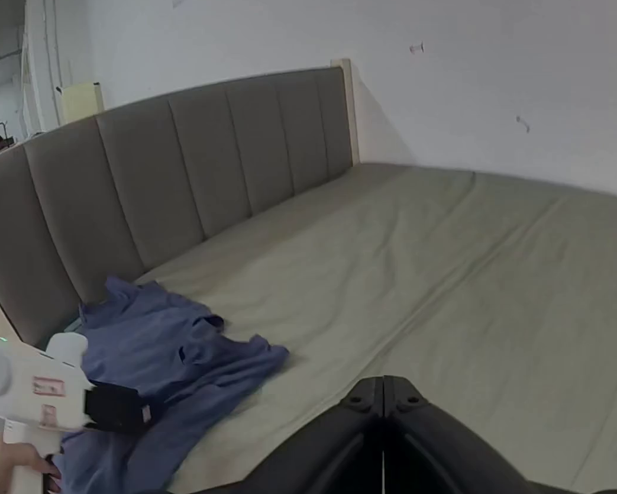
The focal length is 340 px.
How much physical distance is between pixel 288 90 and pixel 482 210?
1.994 ft

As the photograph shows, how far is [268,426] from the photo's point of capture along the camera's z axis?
1.081ft

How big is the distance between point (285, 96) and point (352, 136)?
349 millimetres

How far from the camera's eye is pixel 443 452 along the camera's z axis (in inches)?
2.46

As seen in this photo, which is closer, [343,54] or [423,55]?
[423,55]

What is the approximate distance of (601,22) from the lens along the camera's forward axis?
0.477m

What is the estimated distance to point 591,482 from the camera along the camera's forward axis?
172mm

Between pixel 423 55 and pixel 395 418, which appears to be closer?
pixel 395 418

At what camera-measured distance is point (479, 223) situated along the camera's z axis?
2.048ft

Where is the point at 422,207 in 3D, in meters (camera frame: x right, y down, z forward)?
(0.259, -0.090, 0.732)

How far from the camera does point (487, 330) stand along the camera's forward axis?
0.375 m

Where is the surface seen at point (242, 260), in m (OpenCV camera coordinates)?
(-0.132, 0.026, 0.672)

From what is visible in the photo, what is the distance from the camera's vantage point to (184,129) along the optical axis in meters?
0.697

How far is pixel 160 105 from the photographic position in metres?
0.645

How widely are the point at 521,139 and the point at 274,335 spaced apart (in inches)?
32.91

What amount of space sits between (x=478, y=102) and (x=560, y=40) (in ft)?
0.997

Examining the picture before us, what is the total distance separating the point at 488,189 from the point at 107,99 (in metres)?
3.612

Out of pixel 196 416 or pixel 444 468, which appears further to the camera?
pixel 196 416

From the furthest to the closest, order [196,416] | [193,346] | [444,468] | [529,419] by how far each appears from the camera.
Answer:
[193,346]
[196,416]
[529,419]
[444,468]

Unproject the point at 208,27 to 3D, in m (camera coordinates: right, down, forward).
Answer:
(-0.561, -1.089, 1.448)

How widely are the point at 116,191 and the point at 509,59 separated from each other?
1.007 metres

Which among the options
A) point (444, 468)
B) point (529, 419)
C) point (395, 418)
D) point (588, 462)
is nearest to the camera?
point (444, 468)

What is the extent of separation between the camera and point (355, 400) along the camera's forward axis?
0.092 meters
